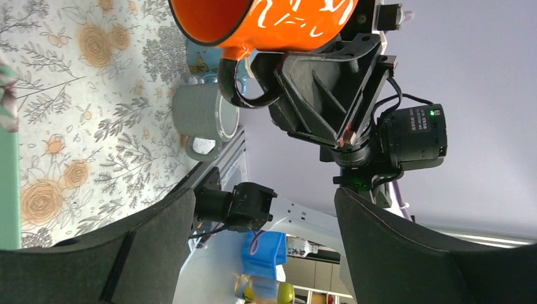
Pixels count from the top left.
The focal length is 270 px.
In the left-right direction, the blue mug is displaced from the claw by 4.4 in left.
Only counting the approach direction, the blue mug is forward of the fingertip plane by 13.9 in.
